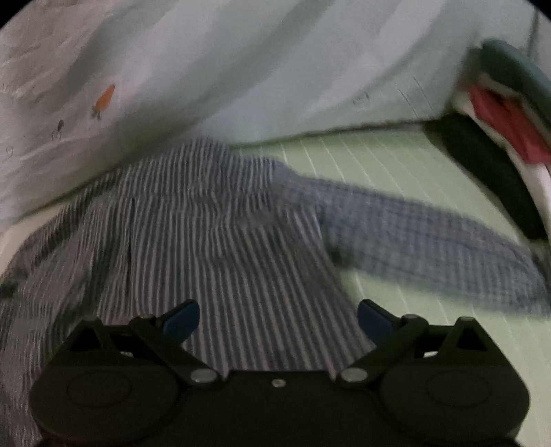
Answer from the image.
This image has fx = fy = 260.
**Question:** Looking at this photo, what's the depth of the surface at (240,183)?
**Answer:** 0.340 m.

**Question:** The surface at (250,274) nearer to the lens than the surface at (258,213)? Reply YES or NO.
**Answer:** YES.

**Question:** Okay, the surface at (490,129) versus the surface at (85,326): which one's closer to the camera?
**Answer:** The surface at (85,326).

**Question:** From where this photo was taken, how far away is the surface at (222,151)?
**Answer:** 0.381 m.

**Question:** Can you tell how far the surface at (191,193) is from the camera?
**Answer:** 0.329 m.

